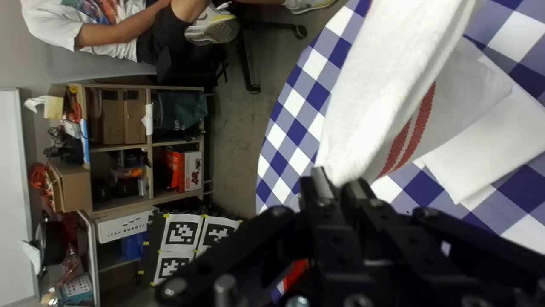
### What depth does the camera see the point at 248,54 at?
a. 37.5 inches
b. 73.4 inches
b

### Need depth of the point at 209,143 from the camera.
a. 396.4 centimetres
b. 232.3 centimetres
b

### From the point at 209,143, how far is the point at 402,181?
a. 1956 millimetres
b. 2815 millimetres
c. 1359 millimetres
a

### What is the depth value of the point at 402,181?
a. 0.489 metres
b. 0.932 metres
a

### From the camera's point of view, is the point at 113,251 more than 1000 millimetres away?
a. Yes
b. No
a

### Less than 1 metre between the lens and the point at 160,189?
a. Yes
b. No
b

